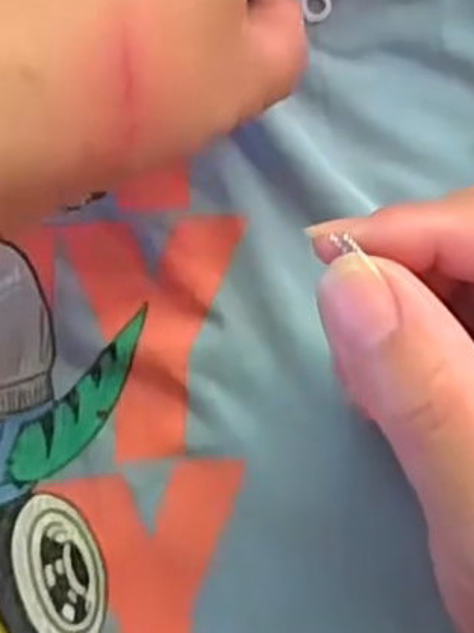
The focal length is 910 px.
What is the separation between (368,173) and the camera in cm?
23.8

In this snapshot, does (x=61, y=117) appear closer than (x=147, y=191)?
Yes

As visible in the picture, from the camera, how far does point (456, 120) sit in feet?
0.770

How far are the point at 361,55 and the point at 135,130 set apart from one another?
0.314 ft

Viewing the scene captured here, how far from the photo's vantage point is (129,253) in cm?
24.0

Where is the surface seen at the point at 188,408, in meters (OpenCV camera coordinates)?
(-0.012, 0.023, 0.242)

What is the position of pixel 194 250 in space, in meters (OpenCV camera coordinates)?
(-0.011, -0.017, 0.239)

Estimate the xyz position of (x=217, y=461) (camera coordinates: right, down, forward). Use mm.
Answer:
(-4, 36, 243)

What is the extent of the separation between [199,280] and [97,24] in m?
0.098

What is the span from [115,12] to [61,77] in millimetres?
15

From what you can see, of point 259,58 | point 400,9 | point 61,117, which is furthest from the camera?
point 400,9

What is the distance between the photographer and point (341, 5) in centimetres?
23.4

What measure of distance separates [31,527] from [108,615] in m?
0.030

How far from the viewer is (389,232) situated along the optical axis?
0.169 meters

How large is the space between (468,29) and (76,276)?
12.1 cm

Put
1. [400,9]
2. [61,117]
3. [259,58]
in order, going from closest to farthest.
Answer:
[61,117]
[259,58]
[400,9]

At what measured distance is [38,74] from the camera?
14.9cm

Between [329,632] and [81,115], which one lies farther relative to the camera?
[329,632]

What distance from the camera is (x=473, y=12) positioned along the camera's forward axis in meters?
0.227

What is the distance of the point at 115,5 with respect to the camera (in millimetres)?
151

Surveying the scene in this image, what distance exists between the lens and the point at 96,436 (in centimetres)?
24.6

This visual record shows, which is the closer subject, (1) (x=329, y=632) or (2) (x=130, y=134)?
(2) (x=130, y=134)
